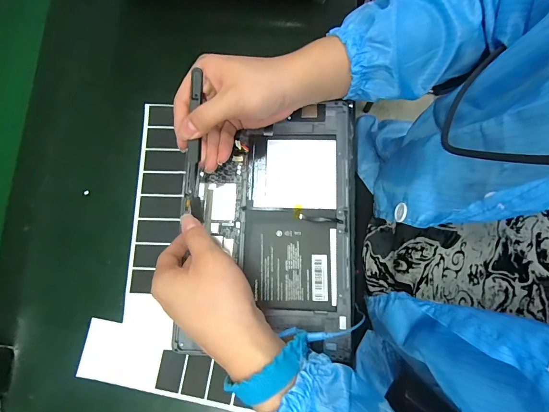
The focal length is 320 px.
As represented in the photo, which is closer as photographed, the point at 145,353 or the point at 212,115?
the point at 212,115

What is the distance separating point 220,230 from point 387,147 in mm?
310

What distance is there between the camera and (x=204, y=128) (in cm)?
28.1

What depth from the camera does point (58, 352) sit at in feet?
1.10

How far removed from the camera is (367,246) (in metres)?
0.44

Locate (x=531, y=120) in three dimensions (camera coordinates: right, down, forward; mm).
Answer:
(165, -55, 208)

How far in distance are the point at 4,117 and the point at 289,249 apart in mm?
612

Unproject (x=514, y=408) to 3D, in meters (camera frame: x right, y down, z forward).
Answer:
(0.143, 0.121, 0.194)

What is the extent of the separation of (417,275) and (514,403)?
5.86 inches

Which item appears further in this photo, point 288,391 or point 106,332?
point 106,332

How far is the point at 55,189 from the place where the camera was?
14.58 inches

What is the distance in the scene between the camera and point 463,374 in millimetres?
227

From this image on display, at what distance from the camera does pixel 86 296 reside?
349mm

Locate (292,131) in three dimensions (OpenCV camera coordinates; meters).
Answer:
(0.020, -0.079, 0.345)

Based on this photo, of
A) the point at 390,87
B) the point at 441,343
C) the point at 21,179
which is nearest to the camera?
the point at 441,343

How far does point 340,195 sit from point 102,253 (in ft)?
0.87

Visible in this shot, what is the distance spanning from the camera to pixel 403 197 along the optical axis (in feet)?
1.08

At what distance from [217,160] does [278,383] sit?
18.9 cm

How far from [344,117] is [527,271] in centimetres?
20.8

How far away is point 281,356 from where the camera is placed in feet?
0.73

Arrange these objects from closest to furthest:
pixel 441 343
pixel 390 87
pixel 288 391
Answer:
pixel 288 391, pixel 441 343, pixel 390 87

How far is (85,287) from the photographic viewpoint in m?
0.35

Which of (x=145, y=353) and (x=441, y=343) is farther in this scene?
(x=145, y=353)
